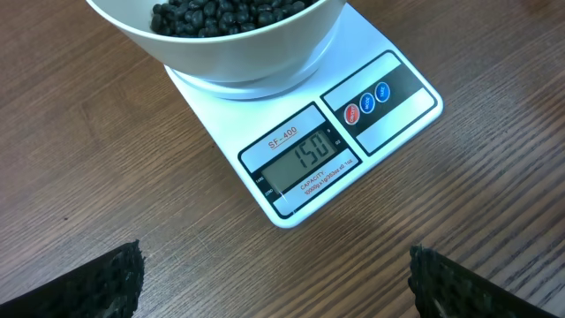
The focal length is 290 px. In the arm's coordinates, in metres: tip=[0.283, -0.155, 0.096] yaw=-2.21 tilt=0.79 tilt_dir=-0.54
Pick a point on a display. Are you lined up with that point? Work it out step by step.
Display: pixel (304, 159)
Spot straight below the gripper: (296, 259)
Gap right in the picture: about 0.007 m
Gap up in the picture: about 0.065 m
Picture right, in the arm's axes = (cos(yaw), sin(yaw)) = (cos(-2.21), sin(-2.21)) = (-0.597, -0.803)
Picture up, in the arm's axes = (-sin(yaw), cos(yaw)) = (0.803, -0.597)
Move = gap right * picture right + gap up * picture up = 0.007 * (-0.597, -0.803) + 0.065 * (0.803, -0.597) = (0.048, -0.044) m
Target = tip + move = (0.283, -0.155) + (0.048, -0.044) = (0.331, -0.199) m
Distance to move = sqrt(0.048^2 + (-0.044)^2) = 0.065 m
Lined up (within 0.02 m)? 0.065 >= 0.02, so no
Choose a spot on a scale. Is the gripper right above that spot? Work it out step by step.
Scale: pixel (387, 115)
Spot straight below the gripper: (296, 259)
Gap right in the picture: about 0.067 m
Gap up in the picture: about 0.098 m
Picture right, in the arm's axes = (cos(yaw), sin(yaw)) = (cos(-2.21), sin(-2.21)) = (-0.597, -0.803)
Picture up, in the arm's axes = (-sin(yaw), cos(yaw)) = (0.803, -0.597)
Move = gap right * picture right + gap up * picture up = 0.067 * (-0.597, -0.803) + 0.098 * (0.803, -0.597) = (0.039, -0.112) m
Target = tip + move = (0.283, -0.155) + (0.039, -0.112) = (0.322, -0.267) m
Distance to move = sqrt(0.039^2 + (-0.112)^2) = 0.119 m
Lined up (within 0.02 m)? 0.119 >= 0.02, so no
